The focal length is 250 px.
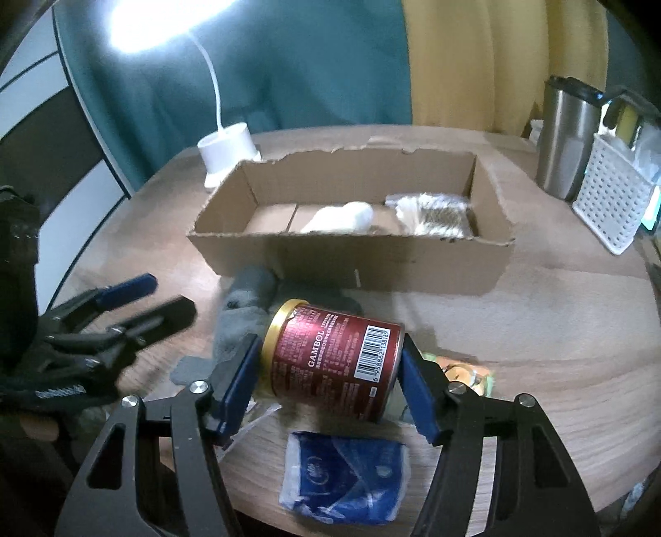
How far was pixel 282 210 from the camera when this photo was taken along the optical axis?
0.946ft

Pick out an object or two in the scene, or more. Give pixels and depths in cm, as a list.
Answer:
- red can [335,363]: 10.1 cm
- grey sock [242,302]: 17.6 cm

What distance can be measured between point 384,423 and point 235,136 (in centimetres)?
42.1

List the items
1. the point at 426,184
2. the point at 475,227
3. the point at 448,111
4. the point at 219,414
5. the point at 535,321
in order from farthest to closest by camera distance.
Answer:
the point at 448,111 → the point at 426,184 → the point at 475,227 → the point at 535,321 → the point at 219,414

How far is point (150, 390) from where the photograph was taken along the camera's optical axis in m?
0.18

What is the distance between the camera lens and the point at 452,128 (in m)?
0.40

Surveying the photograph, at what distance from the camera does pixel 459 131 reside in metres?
0.39

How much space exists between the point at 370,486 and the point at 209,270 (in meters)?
0.25

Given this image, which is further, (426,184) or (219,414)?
(426,184)

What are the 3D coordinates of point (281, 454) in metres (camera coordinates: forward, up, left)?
(0.139, -0.125, 0.032)

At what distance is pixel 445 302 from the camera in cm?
18.7

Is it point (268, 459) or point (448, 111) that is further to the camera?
point (448, 111)

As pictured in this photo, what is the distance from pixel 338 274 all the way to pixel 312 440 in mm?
121

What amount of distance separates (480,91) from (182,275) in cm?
55.4

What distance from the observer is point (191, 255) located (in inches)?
11.10

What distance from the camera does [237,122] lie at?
0.49m

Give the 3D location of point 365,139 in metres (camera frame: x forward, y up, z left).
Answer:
(0.402, 0.234, -0.066)

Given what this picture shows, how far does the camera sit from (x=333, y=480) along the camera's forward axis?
112 millimetres
